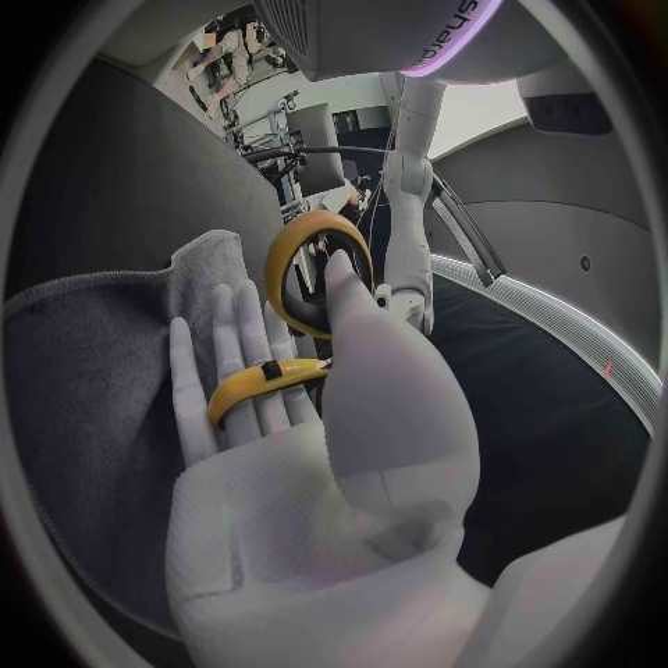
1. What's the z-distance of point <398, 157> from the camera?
35.8 cm
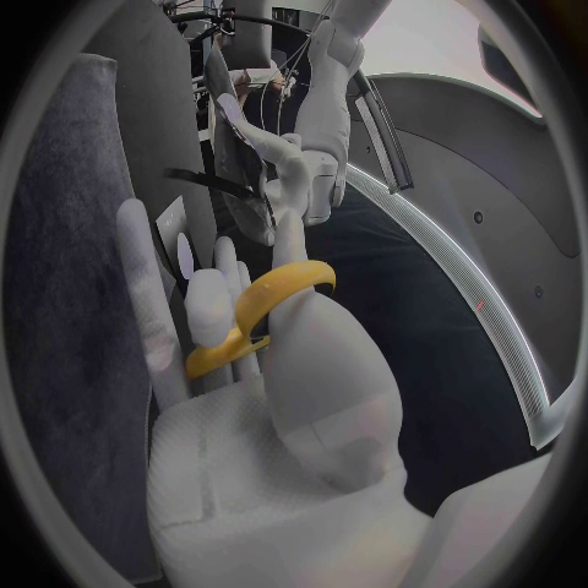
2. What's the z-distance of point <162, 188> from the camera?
21.9 cm
